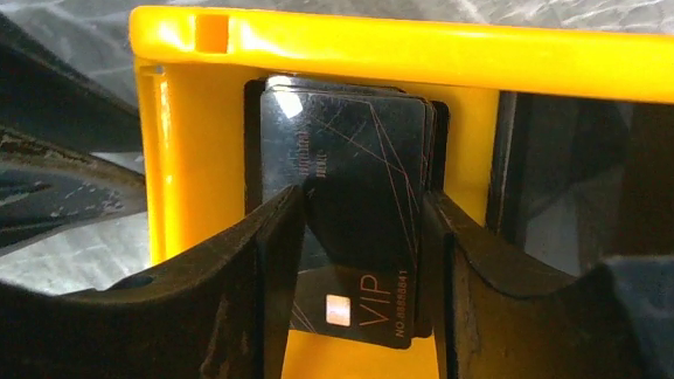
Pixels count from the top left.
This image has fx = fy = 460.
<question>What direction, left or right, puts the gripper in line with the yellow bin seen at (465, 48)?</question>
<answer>right</answer>
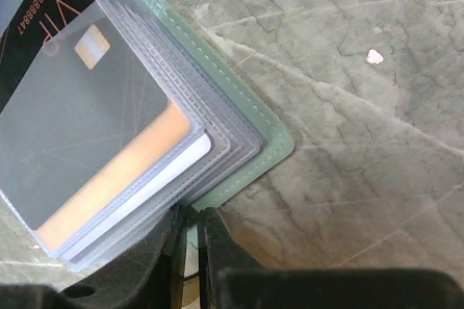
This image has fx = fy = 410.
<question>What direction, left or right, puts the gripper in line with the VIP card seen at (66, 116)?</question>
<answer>left</answer>
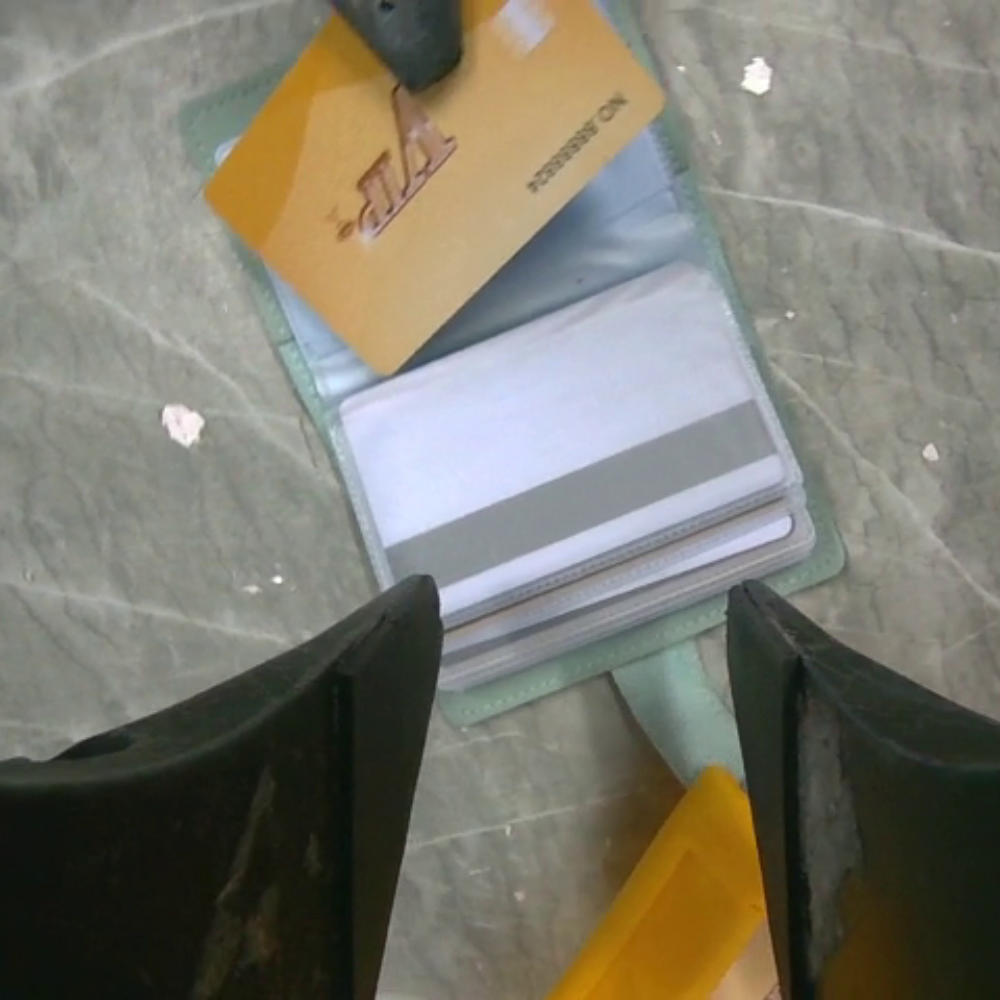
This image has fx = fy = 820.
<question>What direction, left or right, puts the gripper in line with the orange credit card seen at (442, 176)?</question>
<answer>left</answer>
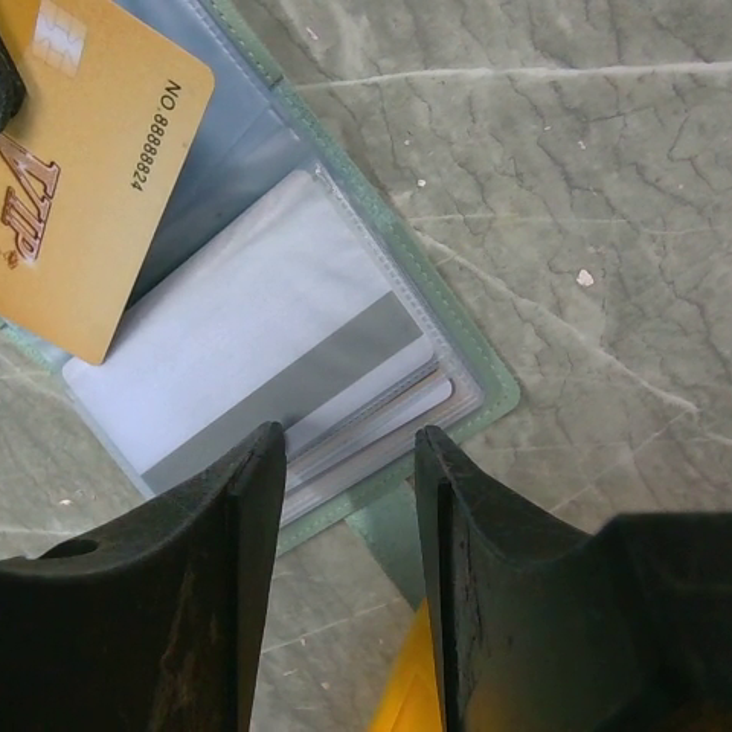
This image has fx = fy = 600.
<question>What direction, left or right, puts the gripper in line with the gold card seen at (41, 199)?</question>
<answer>left</answer>
